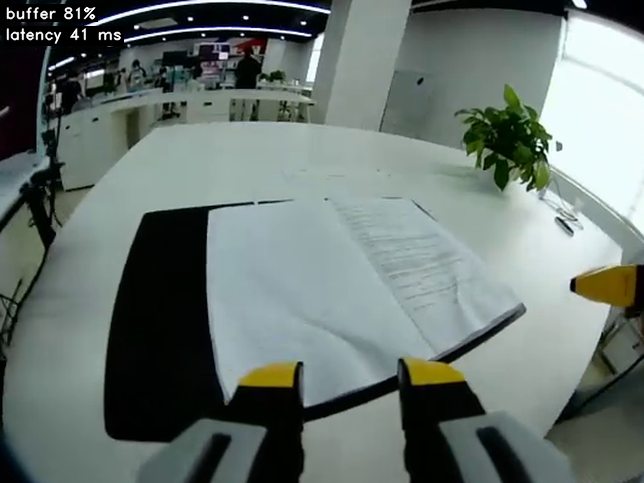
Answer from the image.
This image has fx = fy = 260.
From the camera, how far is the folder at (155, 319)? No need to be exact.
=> About 20 cm.
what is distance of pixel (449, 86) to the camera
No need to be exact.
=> Close to 243 cm.
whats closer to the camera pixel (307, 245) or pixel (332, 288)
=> pixel (332, 288)
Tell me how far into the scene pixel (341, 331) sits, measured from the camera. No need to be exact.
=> About 22 cm.
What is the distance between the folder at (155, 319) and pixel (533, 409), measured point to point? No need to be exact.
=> 39 cm
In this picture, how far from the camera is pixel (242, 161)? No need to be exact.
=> Around 55 cm.
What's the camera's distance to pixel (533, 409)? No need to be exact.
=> Depth: 15 cm.
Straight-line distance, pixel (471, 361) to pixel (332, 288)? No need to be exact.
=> About 16 cm.
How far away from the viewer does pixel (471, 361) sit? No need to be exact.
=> It's 21 cm away.
